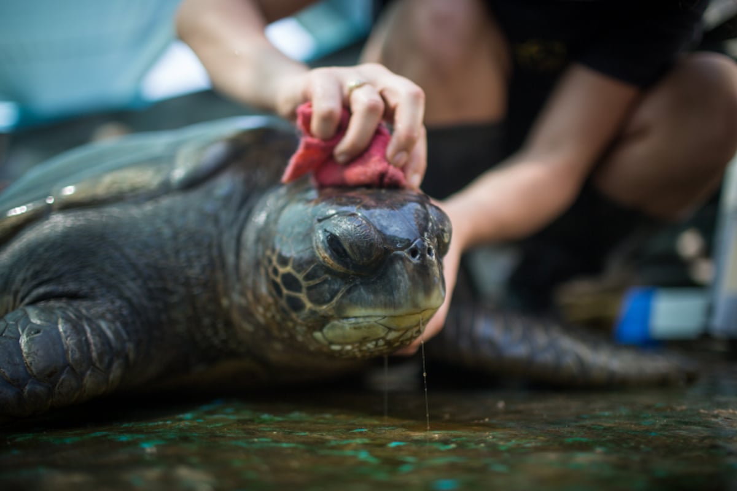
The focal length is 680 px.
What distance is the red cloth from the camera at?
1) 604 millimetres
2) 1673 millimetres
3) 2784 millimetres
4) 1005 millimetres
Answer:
1
